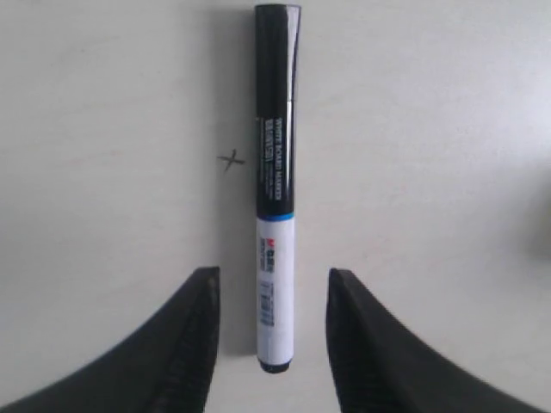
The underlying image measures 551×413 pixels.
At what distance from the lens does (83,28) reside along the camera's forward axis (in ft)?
0.44

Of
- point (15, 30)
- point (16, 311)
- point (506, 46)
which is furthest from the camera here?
point (506, 46)

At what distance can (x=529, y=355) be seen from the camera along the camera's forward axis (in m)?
0.23

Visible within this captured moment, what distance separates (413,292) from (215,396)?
100mm

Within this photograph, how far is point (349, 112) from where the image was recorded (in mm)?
166

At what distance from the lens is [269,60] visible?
5.60 inches

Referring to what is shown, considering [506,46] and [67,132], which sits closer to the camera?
[67,132]

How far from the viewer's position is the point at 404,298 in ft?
0.65

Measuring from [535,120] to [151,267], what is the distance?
0.581 feet

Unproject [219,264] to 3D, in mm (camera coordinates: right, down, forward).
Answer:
(-22, 31, 169)

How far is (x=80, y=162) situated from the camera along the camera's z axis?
0.476 feet

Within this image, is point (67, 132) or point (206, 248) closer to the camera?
point (67, 132)

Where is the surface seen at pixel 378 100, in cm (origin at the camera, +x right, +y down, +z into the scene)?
(4.1, -3.4, 16.8)

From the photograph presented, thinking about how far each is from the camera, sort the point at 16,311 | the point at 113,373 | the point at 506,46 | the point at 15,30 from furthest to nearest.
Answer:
the point at 506,46
the point at 16,311
the point at 15,30
the point at 113,373

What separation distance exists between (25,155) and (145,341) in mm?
93

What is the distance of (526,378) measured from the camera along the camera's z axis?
9.31 inches

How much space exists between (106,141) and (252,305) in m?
0.09

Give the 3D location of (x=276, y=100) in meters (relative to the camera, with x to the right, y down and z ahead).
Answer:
(0.001, -0.030, 0.146)

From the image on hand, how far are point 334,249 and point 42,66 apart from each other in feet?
0.42

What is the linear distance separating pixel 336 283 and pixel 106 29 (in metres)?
0.11

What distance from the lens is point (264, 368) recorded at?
7.05 inches

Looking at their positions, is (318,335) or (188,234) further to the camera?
(318,335)

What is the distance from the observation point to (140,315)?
0.544ft
